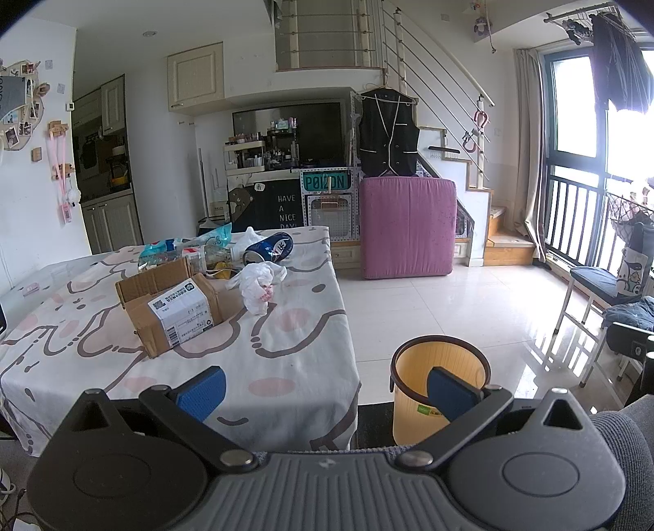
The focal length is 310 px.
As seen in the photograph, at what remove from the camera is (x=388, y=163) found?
202.9 centimetres

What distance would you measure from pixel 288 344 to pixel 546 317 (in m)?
2.019

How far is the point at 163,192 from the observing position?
2.137 m

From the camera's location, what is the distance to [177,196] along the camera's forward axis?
2.201m

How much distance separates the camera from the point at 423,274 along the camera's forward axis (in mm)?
2237

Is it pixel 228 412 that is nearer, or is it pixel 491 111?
pixel 228 412

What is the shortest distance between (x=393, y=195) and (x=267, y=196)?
961 millimetres

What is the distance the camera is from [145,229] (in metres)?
2.261

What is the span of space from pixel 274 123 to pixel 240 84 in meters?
0.418

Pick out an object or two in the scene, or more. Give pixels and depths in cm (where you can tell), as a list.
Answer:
- floor (442, 311): 182.2 cm
- table (294, 351): 31.4 cm
- window (581, 135)

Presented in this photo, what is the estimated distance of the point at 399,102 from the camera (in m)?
1.832

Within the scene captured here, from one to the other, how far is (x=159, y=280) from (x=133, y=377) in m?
0.142

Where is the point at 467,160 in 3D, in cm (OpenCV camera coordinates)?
(109.8, -102.0, 204.0)

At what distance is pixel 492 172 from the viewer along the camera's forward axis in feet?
7.910

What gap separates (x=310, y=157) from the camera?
2.414m

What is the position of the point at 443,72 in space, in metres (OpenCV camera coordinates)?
(0.892, -1.674, 1.753)

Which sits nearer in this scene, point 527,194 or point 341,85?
point 341,85

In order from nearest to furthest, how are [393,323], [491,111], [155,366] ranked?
[155,366], [393,323], [491,111]
